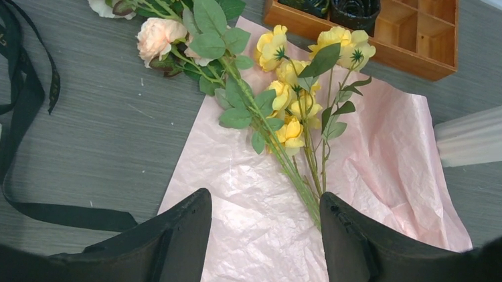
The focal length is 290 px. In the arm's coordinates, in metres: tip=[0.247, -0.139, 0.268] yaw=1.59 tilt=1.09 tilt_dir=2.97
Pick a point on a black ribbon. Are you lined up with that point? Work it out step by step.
Black ribbon: pixel (3, 37)
Spot straight below the gripper: (202, 209)
Error right in the picture ~ -0.238 m
Error up in the picture ~ 0.197 m
Picture right, in the arm's axes = (cos(yaw), sin(yaw)) = (cos(1.59), sin(1.59)) = (-0.019, 1.000)
Picture up, in the arm's axes = (-sin(yaw), cos(yaw)) = (-1.000, -0.019)
Move = error right * picture right + error up * picture up = -0.238 * (-0.019, 1.000) + 0.197 * (-1.000, -0.019) = (-0.192, -0.242) m
Target = tip + move = (0.247, -0.139) + (-0.192, -0.242) = (0.055, -0.381) m
Distance to move = sqrt((-0.192)**2 + (-0.242)**2) = 0.309 m
Lined up (within 0.02 m)? 0.309 >= 0.02, so no
